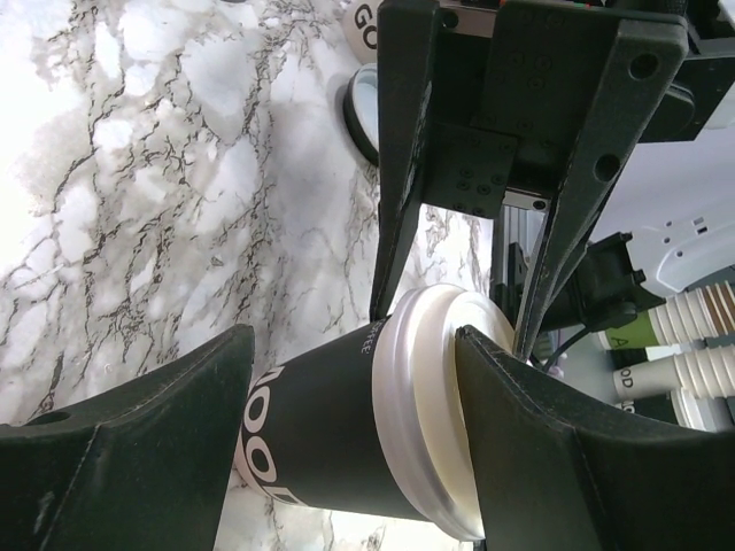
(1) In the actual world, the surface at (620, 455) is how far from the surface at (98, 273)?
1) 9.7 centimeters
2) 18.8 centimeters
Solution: 2
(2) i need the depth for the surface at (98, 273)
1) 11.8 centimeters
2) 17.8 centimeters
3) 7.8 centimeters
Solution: 2
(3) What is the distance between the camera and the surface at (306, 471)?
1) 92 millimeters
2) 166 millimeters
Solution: 2
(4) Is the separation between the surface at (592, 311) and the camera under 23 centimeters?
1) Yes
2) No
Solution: 2
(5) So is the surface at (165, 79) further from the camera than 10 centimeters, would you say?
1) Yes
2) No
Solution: 1
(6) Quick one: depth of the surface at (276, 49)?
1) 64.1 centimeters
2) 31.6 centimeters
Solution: 2
